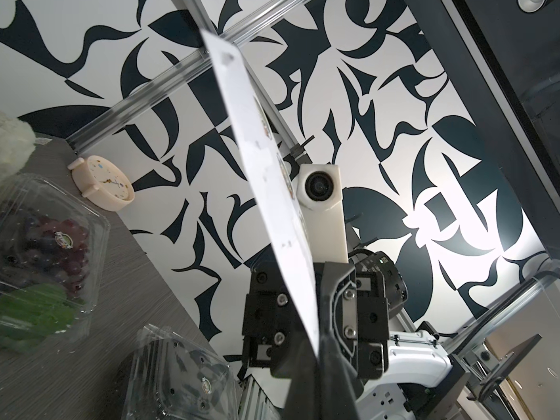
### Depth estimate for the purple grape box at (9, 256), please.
13.1 in

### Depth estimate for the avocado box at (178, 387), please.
16.2 in

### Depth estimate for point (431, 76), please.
27.7 in

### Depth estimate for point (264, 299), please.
7.2 in

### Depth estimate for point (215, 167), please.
29.7 in

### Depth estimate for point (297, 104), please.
29.0 in

